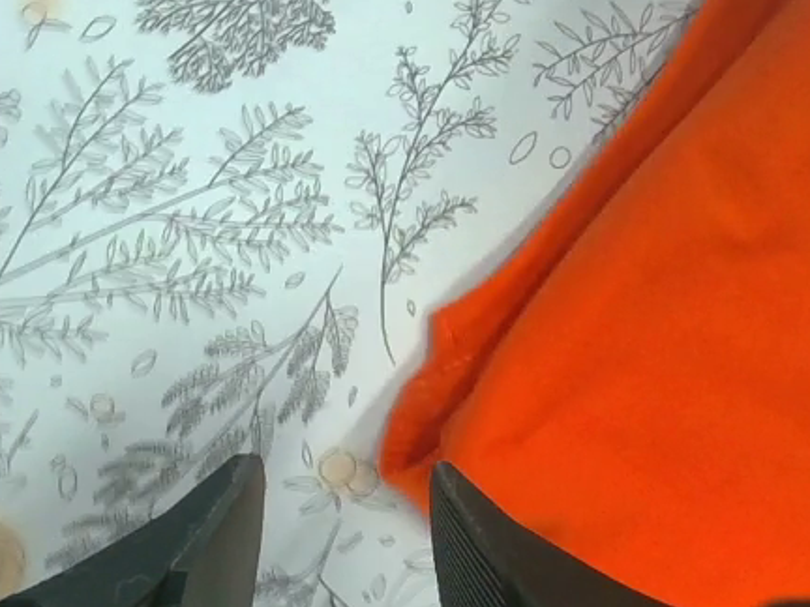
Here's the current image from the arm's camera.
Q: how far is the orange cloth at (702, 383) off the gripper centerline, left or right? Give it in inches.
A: 3.8 in to the right
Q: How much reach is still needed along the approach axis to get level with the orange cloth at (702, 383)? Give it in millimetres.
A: approximately 44 mm
